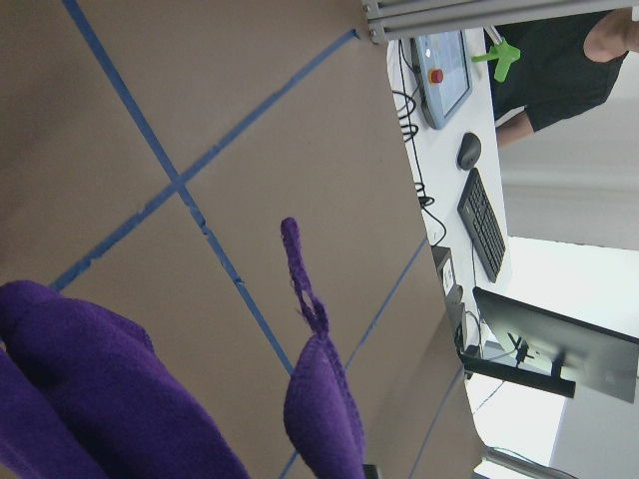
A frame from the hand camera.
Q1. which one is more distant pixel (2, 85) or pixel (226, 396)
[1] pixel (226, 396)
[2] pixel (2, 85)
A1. 1

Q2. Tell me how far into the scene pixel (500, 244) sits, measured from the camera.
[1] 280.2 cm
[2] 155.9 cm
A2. 2

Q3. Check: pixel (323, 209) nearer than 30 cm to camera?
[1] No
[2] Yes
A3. 1

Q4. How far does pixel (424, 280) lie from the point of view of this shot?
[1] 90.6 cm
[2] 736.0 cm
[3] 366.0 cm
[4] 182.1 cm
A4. 1

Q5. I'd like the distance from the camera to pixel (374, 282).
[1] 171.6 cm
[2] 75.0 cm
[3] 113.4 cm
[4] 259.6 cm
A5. 2

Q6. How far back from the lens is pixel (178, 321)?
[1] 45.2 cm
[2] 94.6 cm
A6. 1

